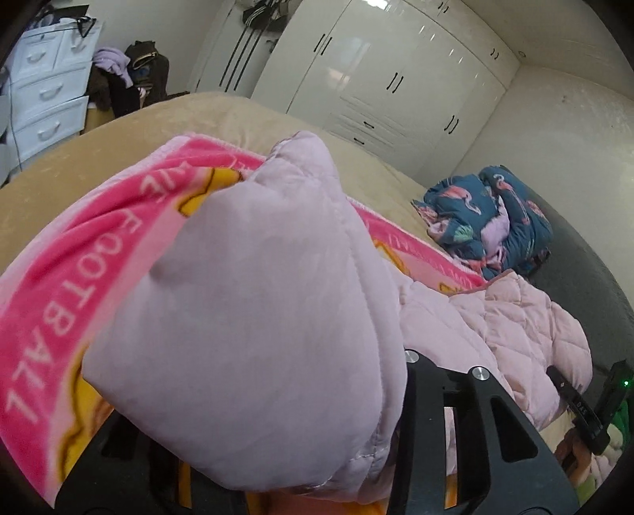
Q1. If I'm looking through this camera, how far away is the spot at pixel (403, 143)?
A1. 92 inches

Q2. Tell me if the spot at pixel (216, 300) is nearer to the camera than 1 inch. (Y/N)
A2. N

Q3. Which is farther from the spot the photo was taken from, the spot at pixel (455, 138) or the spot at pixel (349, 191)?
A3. The spot at pixel (455, 138)

